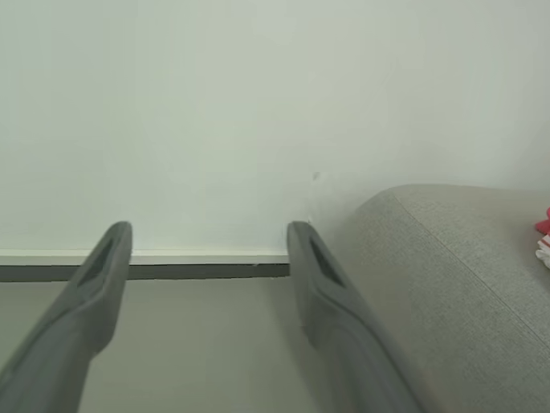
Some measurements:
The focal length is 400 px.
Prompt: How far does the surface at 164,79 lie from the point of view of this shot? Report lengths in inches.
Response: 19.3

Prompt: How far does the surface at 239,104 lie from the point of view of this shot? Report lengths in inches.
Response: 22.0

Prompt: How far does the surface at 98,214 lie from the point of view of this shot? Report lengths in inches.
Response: 22.7

